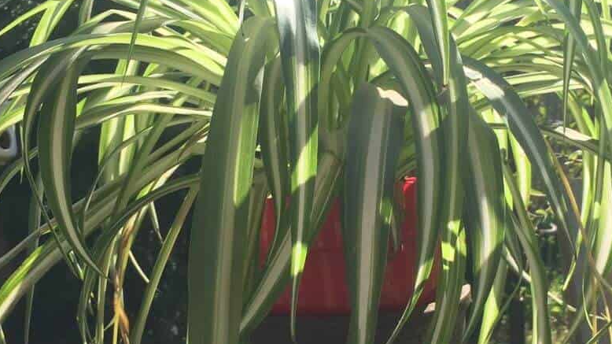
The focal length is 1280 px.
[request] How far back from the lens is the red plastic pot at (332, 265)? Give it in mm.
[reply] ~1221 mm
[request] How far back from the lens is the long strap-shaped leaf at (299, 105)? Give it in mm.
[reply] ~1100 mm
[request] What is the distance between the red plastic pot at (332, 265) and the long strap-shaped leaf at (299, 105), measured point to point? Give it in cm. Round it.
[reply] ~20 cm
